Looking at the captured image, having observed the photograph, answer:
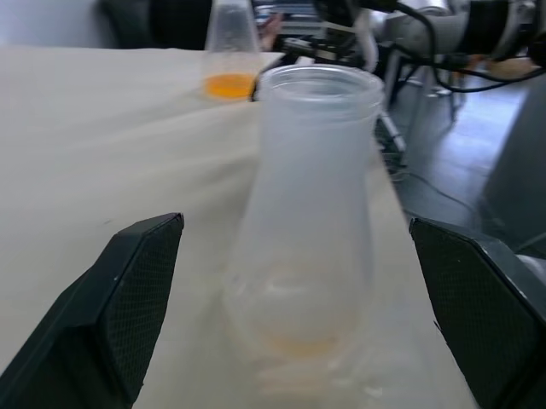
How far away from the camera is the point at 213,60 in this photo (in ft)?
1.511

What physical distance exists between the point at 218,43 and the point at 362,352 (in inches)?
16.32

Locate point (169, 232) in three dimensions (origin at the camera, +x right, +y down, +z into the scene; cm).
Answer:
(-2.7, 0.7, 9.0)

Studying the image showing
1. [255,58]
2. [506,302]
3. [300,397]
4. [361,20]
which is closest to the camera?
[506,302]

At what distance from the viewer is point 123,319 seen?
6.2 centimetres

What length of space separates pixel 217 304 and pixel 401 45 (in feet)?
1.179

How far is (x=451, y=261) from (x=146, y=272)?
0.070 meters

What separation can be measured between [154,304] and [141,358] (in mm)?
12

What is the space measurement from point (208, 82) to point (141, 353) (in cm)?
47.4

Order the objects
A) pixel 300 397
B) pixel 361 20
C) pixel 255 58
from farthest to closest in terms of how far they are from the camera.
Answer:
pixel 255 58
pixel 361 20
pixel 300 397

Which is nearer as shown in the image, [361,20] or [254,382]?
[254,382]

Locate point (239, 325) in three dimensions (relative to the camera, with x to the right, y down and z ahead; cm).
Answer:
(-1.7, 6.6, 18.4)

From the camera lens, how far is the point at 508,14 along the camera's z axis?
33.8 centimetres

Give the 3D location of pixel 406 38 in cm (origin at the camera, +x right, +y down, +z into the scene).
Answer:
(15.4, -19.0, 37.7)

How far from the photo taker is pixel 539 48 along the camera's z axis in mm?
344

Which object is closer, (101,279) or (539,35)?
(101,279)

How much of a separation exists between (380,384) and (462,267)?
0.374 ft

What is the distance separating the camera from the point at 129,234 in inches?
3.00

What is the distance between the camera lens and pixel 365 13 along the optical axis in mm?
321

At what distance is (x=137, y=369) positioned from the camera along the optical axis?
0.069m

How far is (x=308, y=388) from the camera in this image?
6.30 inches

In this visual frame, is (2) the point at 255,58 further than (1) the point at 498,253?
Yes

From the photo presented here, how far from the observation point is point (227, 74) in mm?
468
